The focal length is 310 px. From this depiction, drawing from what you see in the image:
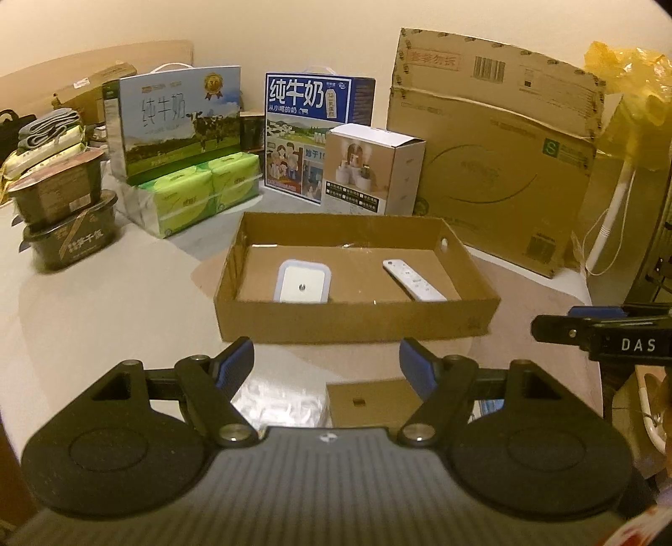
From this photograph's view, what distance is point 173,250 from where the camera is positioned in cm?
47.8

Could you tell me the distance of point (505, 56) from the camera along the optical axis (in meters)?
0.371

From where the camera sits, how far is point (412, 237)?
51.5 cm

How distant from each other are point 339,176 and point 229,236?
8.44 inches

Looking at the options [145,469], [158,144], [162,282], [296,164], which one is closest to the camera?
[145,469]

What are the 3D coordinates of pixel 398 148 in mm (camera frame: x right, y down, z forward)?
(105, -174, 433)

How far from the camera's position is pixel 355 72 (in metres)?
1.087

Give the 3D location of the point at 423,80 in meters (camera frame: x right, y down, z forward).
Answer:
(0.171, -0.331, 0.467)

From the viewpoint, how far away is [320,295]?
0.358 metres

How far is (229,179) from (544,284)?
2.075ft

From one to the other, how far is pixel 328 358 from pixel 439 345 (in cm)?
13.8

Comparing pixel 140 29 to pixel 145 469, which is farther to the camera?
pixel 140 29

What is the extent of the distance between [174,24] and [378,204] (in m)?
1.776

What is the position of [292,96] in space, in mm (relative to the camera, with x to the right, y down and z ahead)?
(-71, -344, 567)

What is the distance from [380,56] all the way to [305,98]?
0.702 metres

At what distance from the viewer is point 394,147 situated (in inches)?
16.92

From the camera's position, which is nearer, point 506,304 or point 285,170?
point 506,304

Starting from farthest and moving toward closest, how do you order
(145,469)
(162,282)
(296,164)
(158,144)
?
1. (296,164)
2. (158,144)
3. (162,282)
4. (145,469)

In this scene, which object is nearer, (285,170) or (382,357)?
(382,357)

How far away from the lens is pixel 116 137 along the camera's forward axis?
425 mm

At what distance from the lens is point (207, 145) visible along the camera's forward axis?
0.565m

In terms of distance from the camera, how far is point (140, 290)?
0.389 metres

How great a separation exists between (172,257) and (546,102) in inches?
26.04
